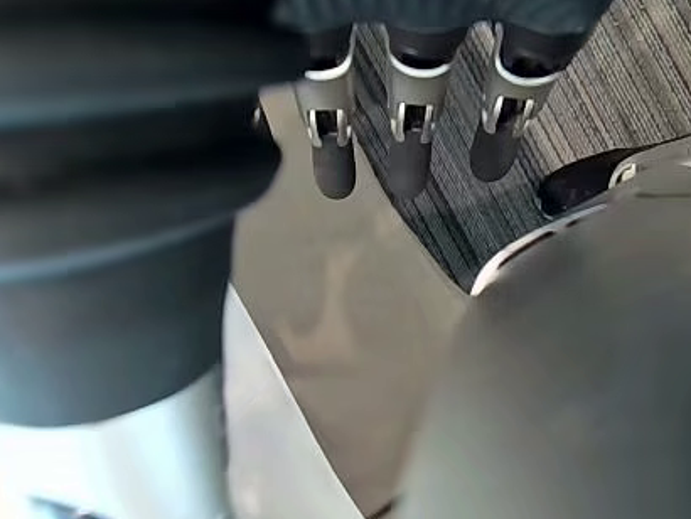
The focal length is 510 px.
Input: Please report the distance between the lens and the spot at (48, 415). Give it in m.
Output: 0.061 m
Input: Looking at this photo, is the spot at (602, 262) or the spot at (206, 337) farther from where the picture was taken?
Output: The spot at (602, 262)
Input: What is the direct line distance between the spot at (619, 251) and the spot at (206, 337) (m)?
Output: 0.116 m
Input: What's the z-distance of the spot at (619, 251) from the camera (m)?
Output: 0.135 m
